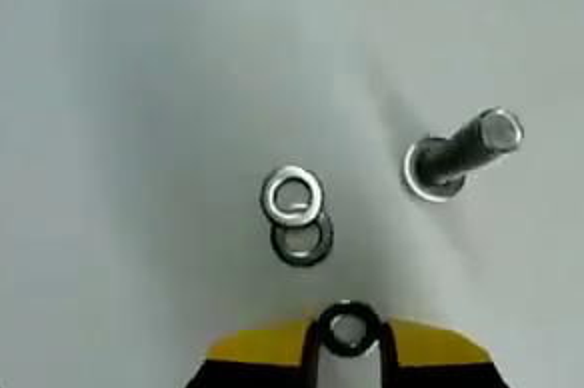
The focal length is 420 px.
(1) Can you tell how far the small metal washer at <287, 219> is from the camera (inches)? Digits only.
Solution: 5.0
(2) What's the small metal washer at <287, 219>'s width (inches)? Digits only.
Solution: 0.7
